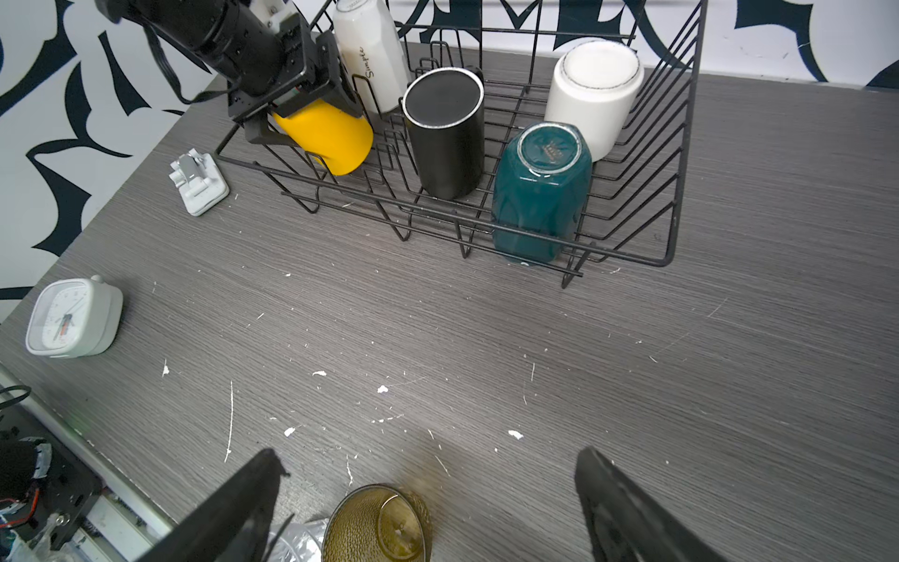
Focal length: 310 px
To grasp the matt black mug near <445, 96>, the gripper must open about 8 centimetres.
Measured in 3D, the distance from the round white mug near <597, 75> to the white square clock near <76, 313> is 65 centimetres.
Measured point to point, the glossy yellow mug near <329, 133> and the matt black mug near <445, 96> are 14 centimetres apart.
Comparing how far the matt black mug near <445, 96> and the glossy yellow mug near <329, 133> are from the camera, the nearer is the matt black mug.
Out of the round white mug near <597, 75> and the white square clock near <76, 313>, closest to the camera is the round white mug.
